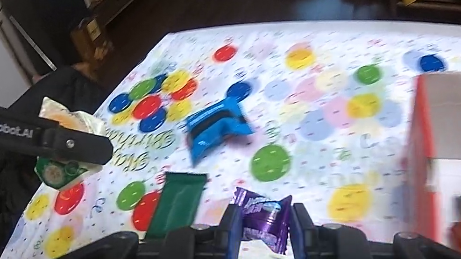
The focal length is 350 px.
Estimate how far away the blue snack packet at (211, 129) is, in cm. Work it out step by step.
True size: about 6.8 cm
Edges: (189, 142), (241, 113)
Size in pixels = sqrt((241 - 189)^2 + (142 - 113)^2) = 60 px
Depth = focal length * true size / size in pixels = 350 * 6.8 / 60 = 39.7 cm
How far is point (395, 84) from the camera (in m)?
0.431
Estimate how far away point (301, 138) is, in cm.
39.2
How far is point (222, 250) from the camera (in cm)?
9.2
